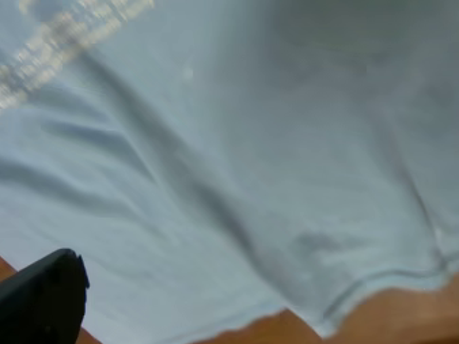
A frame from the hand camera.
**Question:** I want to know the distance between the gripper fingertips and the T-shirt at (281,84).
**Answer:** 163 millimeters.

